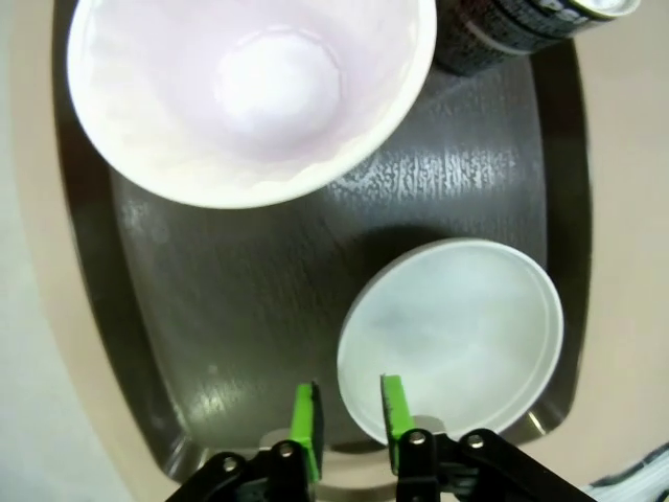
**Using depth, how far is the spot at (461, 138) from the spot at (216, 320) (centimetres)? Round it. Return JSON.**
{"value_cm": 17}

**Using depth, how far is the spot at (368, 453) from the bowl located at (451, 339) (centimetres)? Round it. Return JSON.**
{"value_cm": 11}

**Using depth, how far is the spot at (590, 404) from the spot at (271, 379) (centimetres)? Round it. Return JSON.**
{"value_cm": 25}

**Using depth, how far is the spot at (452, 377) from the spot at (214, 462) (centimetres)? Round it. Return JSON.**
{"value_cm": 13}

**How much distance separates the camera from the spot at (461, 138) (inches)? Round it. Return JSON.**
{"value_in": 7}

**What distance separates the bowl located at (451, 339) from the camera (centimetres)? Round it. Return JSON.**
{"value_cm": 19}

